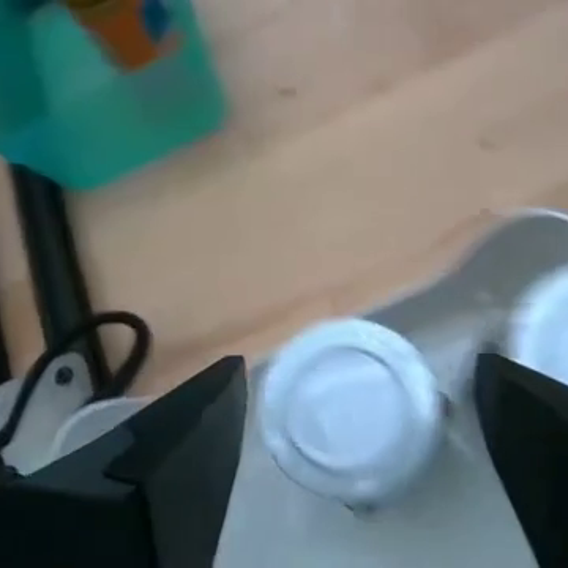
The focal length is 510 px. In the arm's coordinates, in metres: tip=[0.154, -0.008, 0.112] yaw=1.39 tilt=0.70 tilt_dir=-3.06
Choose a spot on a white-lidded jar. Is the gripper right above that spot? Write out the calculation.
White-lidded jar: at (351, 411)
Going straight down, the gripper lands at: (364, 389)
Gap right in the image: about -0.003 m
Gap up in the image: about -0.005 m
Image right, in the arm's axes = (cos(yaw), sin(yaw)) = (cos(1.39), sin(1.39)) = (0.180, 0.984)
Image up, in the arm's axes = (-sin(yaw), cos(yaw)) = (-0.984, 0.180)
Move = gap right * image right + gap up * image up = -0.003 * (0.180, 0.984) + (-0.005) * (-0.984, 0.180) = (0.004, -0.004) m
Goal = tip + move = (0.154, -0.008) + (0.004, -0.004) = (0.158, -0.012) m
Length of the move = sqrt(0.004^2 + (-0.004)^2) = 0.006 m
Lined up (within 0.02 m)? 0.006 < 0.02, so yes
